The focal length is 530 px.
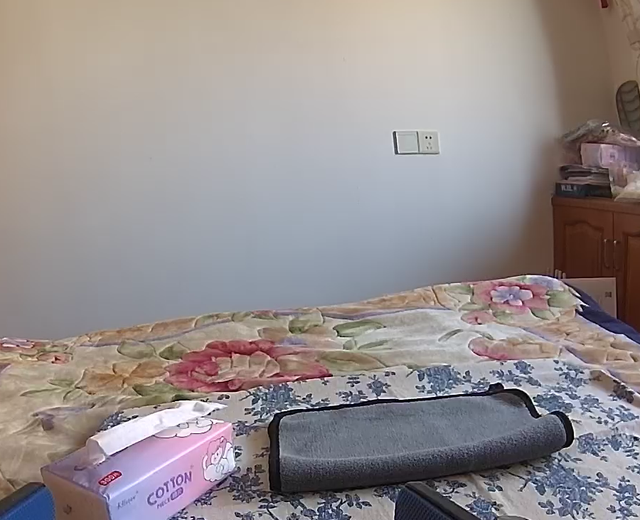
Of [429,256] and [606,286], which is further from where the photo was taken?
[429,256]

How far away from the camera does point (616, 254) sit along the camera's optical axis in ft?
5.364

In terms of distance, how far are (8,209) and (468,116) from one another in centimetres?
170.9

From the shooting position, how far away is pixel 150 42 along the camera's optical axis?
1.679 m

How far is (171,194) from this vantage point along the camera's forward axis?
1.758 m

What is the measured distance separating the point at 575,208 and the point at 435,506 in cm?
199.9

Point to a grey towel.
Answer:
(416, 441)

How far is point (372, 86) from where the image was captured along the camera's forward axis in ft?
6.032

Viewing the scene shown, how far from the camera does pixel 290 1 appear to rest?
5.741 feet

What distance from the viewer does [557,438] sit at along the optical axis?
0.440m

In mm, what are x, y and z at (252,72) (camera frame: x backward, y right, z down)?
(-1758, -209, -660)

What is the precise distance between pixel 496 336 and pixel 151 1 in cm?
156.4

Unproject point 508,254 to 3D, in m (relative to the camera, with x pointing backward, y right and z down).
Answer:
(-1.999, 0.744, -0.046)

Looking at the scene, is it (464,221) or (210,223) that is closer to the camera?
(210,223)

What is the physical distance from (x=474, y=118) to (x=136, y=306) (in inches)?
56.39

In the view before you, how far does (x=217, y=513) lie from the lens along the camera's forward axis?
0.388 meters

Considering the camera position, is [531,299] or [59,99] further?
[59,99]

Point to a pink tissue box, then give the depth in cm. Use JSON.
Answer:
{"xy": [145, 484], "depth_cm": 35.5}

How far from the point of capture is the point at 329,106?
1821 millimetres
